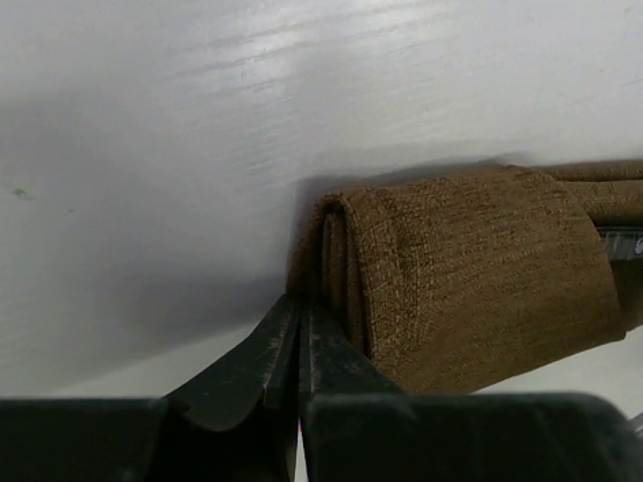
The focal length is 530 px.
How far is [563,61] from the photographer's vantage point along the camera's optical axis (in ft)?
0.47

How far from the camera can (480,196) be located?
14.5cm

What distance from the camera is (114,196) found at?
108 mm

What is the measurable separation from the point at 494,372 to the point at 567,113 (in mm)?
83

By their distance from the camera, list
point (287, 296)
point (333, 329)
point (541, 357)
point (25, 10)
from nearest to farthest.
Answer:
1. point (25, 10)
2. point (333, 329)
3. point (287, 296)
4. point (541, 357)

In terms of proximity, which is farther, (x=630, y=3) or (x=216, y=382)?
(x=630, y=3)

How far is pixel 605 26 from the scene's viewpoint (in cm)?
14.4

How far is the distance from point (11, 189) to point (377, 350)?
0.09 m

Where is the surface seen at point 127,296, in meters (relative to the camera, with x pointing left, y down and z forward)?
(0.045, 0.013, 0.124)

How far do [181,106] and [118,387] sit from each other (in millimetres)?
78

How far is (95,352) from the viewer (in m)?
0.13

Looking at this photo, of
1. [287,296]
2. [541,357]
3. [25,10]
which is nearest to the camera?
[25,10]

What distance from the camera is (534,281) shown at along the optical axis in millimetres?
156

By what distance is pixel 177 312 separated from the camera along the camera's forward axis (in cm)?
13.4

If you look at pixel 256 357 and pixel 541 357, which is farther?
pixel 541 357

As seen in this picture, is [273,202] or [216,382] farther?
[273,202]

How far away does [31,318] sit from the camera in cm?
11.6

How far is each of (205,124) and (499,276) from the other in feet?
0.29

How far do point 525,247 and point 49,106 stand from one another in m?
0.12

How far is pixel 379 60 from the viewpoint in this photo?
0.12 metres

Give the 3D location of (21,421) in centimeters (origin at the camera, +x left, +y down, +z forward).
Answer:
(1.9, 1.1, 3.3)

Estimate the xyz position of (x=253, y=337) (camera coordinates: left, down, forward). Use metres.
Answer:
(0.014, 0.019, 0.106)
